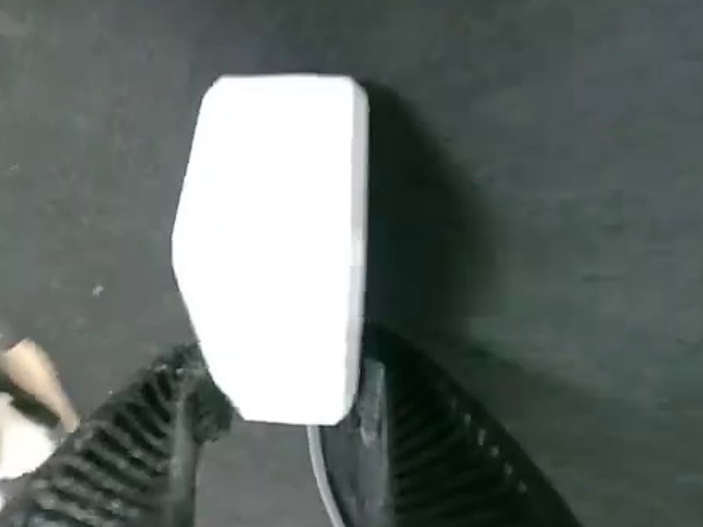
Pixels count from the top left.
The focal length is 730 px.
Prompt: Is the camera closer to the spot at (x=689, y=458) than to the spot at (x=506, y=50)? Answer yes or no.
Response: no

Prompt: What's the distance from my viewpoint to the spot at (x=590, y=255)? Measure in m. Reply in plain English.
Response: 0.102 metres or so.

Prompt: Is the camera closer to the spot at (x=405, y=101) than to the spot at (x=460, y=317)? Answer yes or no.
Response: yes

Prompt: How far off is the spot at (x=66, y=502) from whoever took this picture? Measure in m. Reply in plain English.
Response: Somewhere near 0.088 metres.

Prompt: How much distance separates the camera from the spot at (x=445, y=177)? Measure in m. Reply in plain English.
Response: Around 0.104 metres.

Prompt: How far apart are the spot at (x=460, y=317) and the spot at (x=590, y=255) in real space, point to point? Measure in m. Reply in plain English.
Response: Around 0.025 metres.

